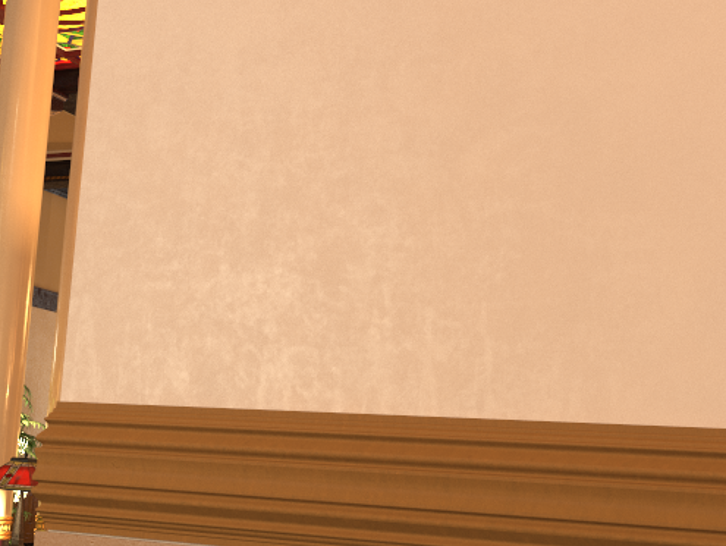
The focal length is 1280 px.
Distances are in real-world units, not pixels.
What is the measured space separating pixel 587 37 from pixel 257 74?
50cm

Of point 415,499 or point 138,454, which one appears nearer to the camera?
point 415,499

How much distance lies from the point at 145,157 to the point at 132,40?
0.19 metres

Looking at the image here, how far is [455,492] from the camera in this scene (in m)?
1.66

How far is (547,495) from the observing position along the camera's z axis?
1.61 m

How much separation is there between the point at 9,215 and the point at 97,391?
667 centimetres

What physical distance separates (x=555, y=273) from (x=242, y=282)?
0.47 m

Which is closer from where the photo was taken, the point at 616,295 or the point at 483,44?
the point at 616,295

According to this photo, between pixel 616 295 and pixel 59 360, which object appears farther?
pixel 59 360

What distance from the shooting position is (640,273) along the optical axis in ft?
5.39

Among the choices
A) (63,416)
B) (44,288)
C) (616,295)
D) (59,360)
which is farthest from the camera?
(44,288)

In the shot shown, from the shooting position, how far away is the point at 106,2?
6.85 feet

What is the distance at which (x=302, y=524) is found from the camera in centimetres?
176

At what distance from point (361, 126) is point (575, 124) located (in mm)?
312

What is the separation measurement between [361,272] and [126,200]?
0.43m

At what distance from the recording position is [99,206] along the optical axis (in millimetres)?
2022

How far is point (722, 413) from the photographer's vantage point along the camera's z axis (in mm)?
1564

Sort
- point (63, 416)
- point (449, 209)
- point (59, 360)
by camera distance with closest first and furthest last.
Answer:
point (449, 209) < point (63, 416) < point (59, 360)

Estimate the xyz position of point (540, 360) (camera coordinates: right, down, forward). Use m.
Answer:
(0.24, 0.12, 1.67)

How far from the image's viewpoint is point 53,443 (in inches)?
76.8

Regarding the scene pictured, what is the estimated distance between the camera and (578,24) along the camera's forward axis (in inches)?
68.6

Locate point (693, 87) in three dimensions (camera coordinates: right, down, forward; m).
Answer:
(0.41, -0.23, 1.66)

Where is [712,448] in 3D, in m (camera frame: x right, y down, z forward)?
(0.43, 0.21, 1.55)
